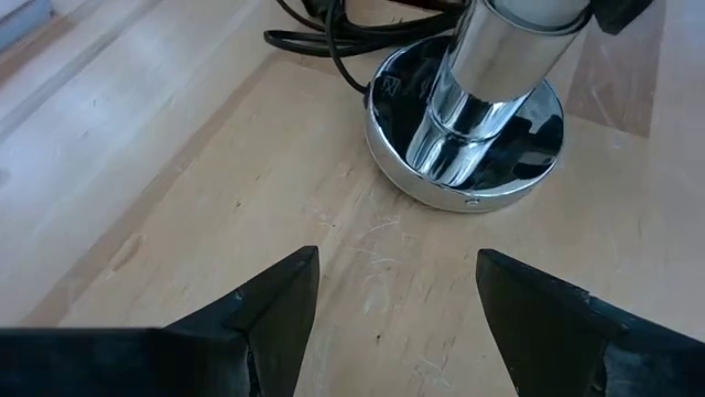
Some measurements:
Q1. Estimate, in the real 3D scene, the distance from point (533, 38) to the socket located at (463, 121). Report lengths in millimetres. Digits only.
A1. 49

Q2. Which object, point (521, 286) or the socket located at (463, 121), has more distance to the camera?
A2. socket located at (463, 121)

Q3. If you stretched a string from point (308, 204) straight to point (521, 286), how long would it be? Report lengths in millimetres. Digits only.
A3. 120

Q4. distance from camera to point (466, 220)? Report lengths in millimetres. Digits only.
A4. 174

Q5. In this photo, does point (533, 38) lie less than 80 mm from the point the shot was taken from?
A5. no

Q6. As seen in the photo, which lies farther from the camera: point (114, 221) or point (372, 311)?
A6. point (114, 221)

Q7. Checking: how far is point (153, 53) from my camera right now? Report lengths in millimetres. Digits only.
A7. 241

